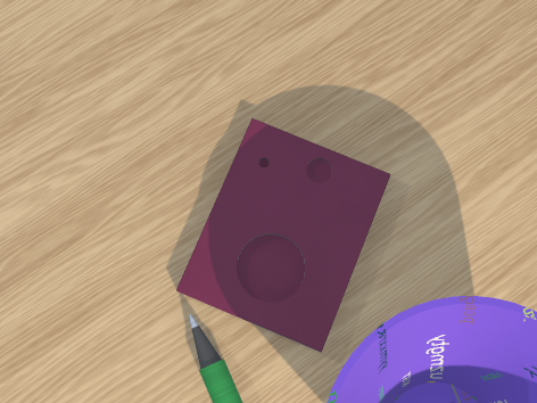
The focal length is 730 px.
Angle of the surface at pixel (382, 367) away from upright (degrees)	28°
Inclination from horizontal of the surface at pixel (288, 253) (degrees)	0°
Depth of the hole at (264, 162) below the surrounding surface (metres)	0.005 m
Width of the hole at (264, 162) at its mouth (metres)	0.007 m
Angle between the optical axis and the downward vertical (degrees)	12°
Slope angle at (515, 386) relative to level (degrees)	62°
